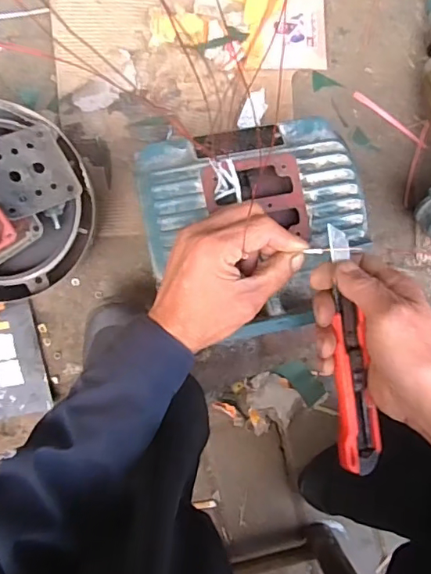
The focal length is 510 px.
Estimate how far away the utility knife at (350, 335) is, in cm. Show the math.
Edges: (345, 234), (357, 474)
Actual size across the view: about 18.7 cm
Size in the image = sqrt((357 - 345)^2 + (474 - 234)^2) = 240 px
Depth = focal length * actual size / size in the image = 510 * 18.7 / 240 = 39.7 cm
